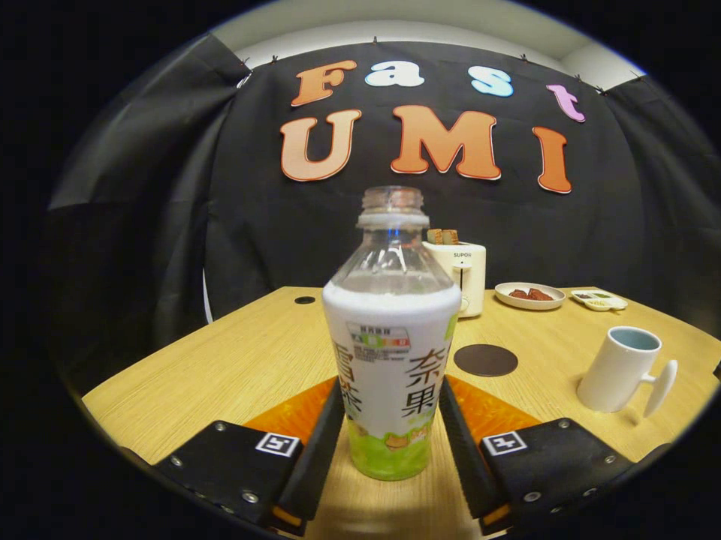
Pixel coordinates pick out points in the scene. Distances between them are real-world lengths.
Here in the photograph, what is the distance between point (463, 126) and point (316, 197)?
54.2 cm

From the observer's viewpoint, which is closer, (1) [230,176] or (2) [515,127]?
(2) [515,127]

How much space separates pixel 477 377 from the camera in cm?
23.6

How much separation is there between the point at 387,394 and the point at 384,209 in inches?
3.63

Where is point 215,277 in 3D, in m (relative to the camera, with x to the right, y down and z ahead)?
(-0.540, 0.027, 0.797)

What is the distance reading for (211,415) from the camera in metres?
0.172

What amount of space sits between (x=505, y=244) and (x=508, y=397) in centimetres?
60.1

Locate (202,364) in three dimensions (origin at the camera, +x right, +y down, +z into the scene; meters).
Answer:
(-0.230, 0.145, 0.270)

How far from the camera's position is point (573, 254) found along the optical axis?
0.622 m

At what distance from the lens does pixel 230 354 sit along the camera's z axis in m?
0.306

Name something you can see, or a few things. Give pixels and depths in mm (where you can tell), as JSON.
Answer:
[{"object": "wooden table", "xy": [230, 360], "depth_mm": 290}, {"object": "white cup", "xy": [619, 369]}, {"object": "round dark brown coaster", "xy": [485, 360], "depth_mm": 269}, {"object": "small white tray", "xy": [599, 301], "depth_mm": 398}, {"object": "white toaster", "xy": [458, 277]}, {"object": "capless plastic juice bottle", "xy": [388, 352], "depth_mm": 90}]

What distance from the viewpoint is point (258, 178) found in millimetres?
763

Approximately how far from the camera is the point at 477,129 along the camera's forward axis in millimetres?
598

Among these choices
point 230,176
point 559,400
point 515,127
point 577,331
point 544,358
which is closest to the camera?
point 559,400

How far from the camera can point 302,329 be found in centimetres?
40.8

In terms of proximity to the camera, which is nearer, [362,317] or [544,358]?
[362,317]

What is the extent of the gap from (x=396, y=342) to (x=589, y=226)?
3.224 feet

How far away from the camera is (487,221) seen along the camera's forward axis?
651 mm
